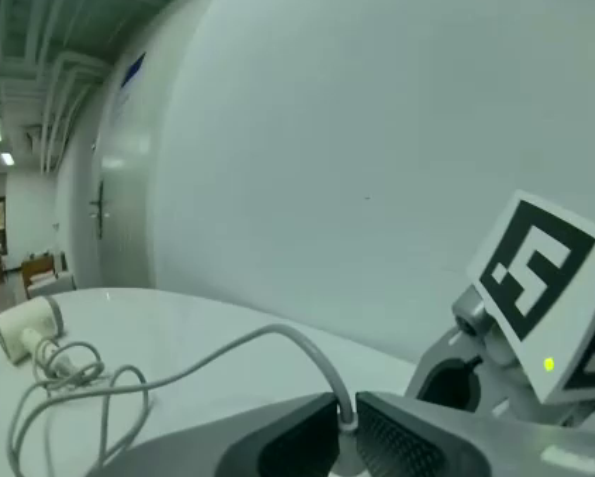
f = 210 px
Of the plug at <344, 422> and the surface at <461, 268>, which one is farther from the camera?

the surface at <461, 268>

